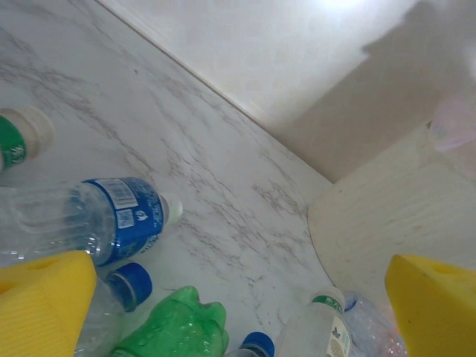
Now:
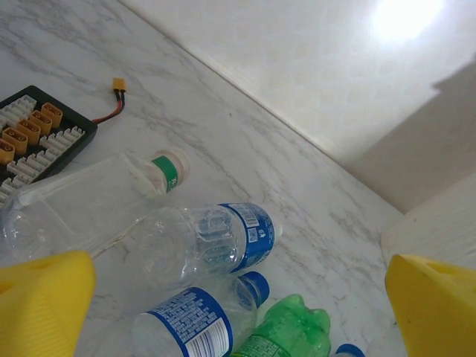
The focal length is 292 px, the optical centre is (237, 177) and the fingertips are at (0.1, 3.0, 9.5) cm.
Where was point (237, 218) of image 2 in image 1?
[103, 198]
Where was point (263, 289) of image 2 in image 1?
[143, 285]
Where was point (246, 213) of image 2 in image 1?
[118, 191]
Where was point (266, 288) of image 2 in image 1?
[148, 283]
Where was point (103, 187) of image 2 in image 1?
out of view
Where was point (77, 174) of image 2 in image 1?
out of view
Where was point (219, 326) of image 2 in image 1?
out of view
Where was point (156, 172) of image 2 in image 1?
out of view
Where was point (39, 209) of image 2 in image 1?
out of view
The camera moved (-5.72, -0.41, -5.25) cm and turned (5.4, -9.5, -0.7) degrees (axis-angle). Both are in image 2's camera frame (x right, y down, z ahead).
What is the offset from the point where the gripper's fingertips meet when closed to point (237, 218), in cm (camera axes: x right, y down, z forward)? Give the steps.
Match in image 1: (103, 198)
Lens distortion: small
Corrected for the turn = (103, 198) rotated by (-5.4, 9.5, 0.7) degrees = (156, 223)
Parallax in x = 156 - 237 = -81 px
Pixels from centre = 156 - 237 = -81 px
Depth = (focal length * move right - pixels from centre * move ahead) / parallax = (292 * (-5.72) - (-81) * (-5.25)) / (-81) = (-1670.24 - 425.25) / (-81) = -2095.49 / (-81) = 25.9 cm
Right of the camera = (x - centre x) * depth / focal length = (237 - 237) * 25.9 / 292 = 0.0 cm
Down from the camera = (y - centre y) * depth / focal length = (218 - 177) * 25.9 / 292 = 3.6 cm
Offset = (right, down, depth) - fingertips = (0.0, 3.6, 25.9) - (0.1, 3.0, 9.5) = (-0.1, 0.6, 16.4) cm
Between the fingers? no
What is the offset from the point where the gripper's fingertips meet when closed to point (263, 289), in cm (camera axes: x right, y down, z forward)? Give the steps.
Match in image 1: (143, 285)
Lens distortion: small
Corrected for the turn = (143, 285) rotated by (-5.4, 9.5, 0.7) degrees = (190, 312)
Parallax in x = 190 - 263 = -73 px
Pixels from centre = 190 - 237 = -47 px
Depth = (focal length * move right - pixels from centre * move ahead) / parallax = (292 * (-5.72) - (-47) * (-5.25)) / (-73) = (-1670.24 - 246.75) / (-73) = -1916.99 / (-73) = 26.3 cm
Right of the camera = (x - centre x) * depth / focal length = (263 - 237) * 26.3 / 292 = 2.3 cm
Down from the camera = (y - centre y) * depth / focal length = (289 - 177) * 26.3 / 292 = 10.1 cm
Offset = (right, down, depth) - fingertips = (2.3, 10.1, 26.3) - (0.1, 3.0, 9.5) = (2.2, 7.1, 16.8) cm
Between the fingers? no
